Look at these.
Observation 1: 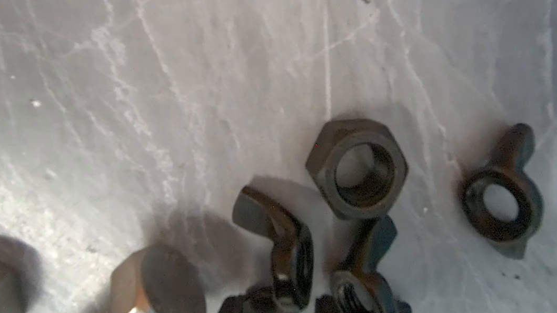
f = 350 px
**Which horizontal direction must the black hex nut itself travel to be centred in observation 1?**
left

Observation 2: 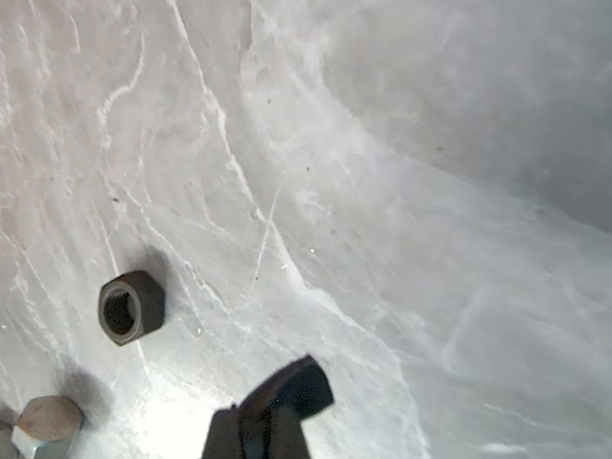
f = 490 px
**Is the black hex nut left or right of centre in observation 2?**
left

